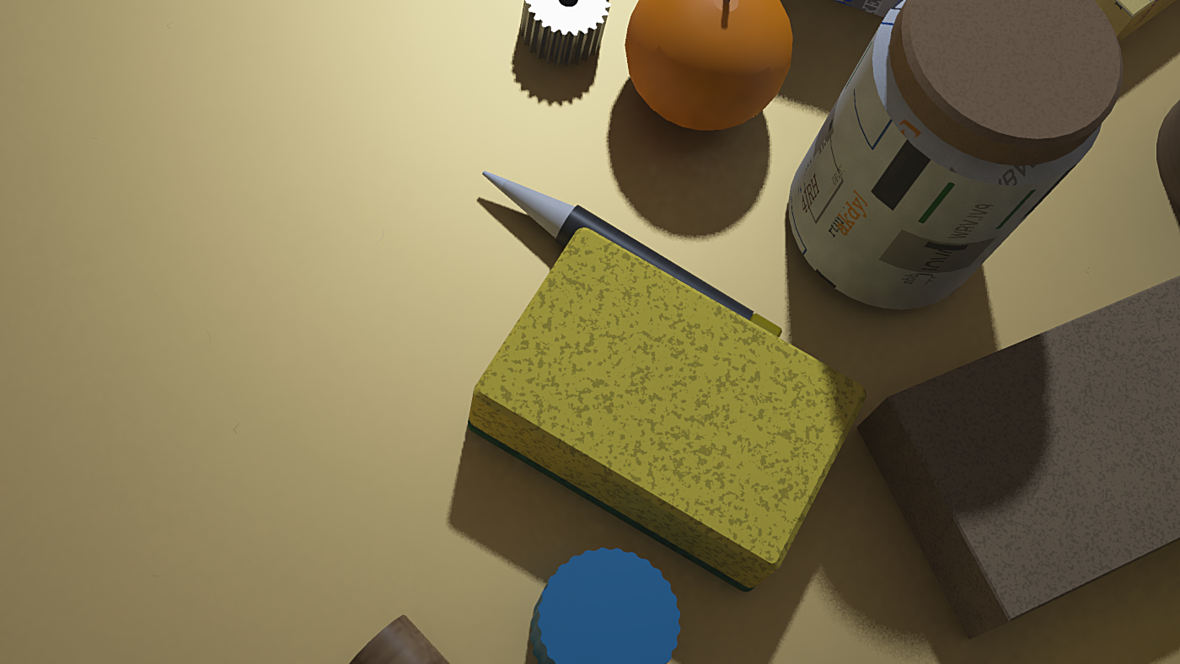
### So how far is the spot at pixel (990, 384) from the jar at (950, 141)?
~101 millimetres

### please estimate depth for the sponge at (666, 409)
~458 millimetres

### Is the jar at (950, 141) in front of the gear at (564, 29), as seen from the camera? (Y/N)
Y

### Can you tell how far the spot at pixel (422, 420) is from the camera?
~483 millimetres

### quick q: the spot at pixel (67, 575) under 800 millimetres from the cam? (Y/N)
Y

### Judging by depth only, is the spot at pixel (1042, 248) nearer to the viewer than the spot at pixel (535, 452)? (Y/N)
N

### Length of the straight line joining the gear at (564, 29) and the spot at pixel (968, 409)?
~205 millimetres

